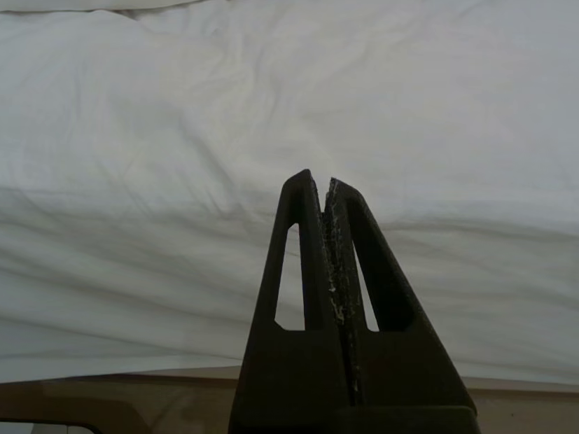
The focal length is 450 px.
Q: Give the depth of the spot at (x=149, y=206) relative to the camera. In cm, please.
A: 30.5 cm
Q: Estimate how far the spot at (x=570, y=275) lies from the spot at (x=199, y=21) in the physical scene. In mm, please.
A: 360 mm
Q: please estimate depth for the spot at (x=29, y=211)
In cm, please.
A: 31.1 cm
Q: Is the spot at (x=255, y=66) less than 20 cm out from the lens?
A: no
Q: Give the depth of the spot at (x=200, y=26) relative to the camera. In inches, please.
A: 15.2 in
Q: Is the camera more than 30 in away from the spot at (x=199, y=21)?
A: no
